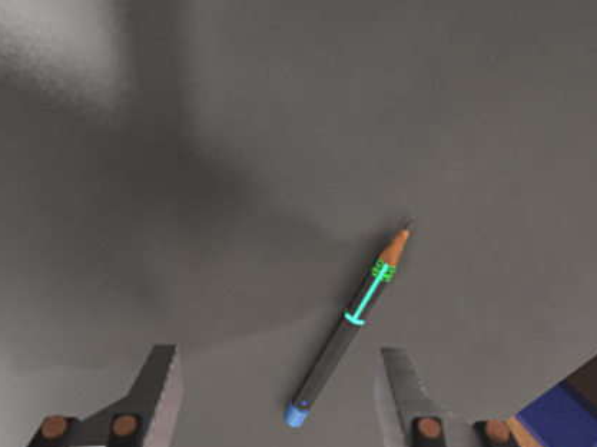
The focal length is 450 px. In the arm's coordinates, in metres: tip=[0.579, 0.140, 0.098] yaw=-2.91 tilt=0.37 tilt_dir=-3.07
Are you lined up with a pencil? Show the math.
Pencil: at (347, 328)
Going straight down, the gripper lands at: (251, 309)
Gap right in the image: about 0.034 m
Gap up in the image: about -0.013 m
Image right, in the arm's axes = (cos(yaw), sin(yaw)) = (cos(-2.91), sin(-2.91)) = (-0.973, -0.230)
Image up, in the arm's axes = (-sin(yaw), cos(yaw)) = (0.230, -0.973)
Move = gap right * image right + gap up * image up = 0.034 * (-0.973, -0.230) + (-0.013) * (0.230, -0.973) = (-0.036, 0.005) m
New position = tip + move = (0.579, 0.140) + (-0.036, 0.005) = (0.543, 0.145) m
Length of the move = sqrt((-0.036)^2 + 0.005^2) = 0.036 m
Lined up (within 0.02 m)? 0.036 >= 0.02, so no
